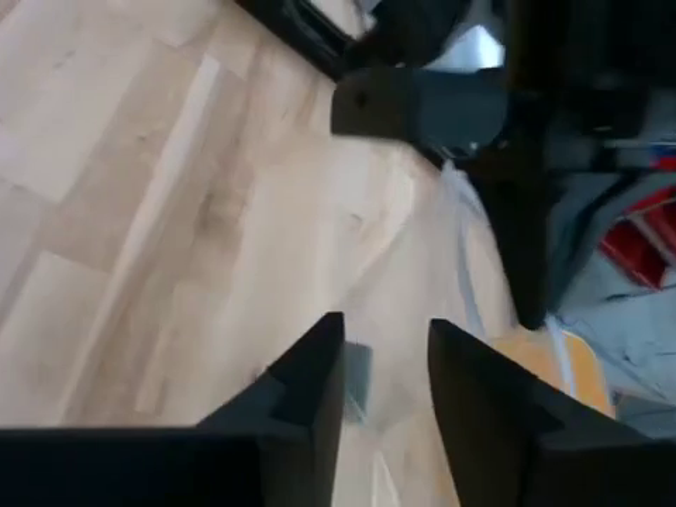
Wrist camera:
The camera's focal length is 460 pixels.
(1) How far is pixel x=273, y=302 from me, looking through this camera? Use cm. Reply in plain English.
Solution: It's roughly 40.4 centimeters from the lens.
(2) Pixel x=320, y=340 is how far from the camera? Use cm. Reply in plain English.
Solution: It's 8.9 centimeters away.
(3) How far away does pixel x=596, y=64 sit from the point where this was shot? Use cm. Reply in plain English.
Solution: The camera is 14.2 centimeters from pixel x=596, y=64.
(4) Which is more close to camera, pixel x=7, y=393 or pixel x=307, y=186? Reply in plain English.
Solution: Pixel x=7, y=393 is nearer the lens.
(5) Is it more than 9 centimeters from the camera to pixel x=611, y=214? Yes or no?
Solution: Yes
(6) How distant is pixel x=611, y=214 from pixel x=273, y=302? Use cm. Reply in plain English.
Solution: I'd say 28.6 centimeters.
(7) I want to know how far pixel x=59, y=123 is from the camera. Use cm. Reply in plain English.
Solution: Roughly 33.0 centimeters.
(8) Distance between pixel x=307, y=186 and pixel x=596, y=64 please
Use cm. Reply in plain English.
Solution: About 35.7 centimeters, straight-line.
